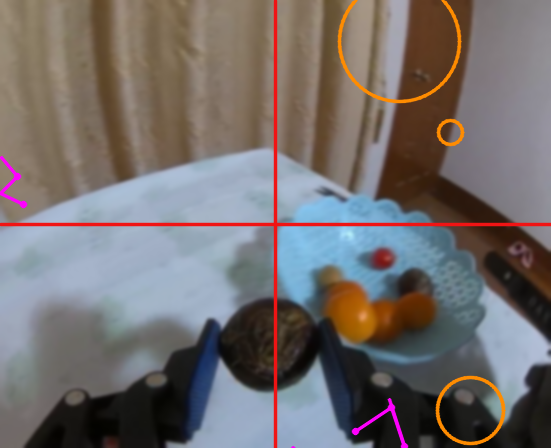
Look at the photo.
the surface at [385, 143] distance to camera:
138.5 cm
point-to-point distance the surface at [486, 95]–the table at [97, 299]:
246.2 cm
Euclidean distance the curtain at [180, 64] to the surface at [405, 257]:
58.7 cm
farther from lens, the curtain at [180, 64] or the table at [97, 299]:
the curtain
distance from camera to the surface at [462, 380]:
19.3 cm
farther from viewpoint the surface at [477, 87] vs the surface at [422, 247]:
the surface at [477, 87]
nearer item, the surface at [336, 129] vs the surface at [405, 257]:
the surface at [405, 257]
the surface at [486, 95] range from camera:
155.1 cm
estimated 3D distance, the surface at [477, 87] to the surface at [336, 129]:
169.6 cm
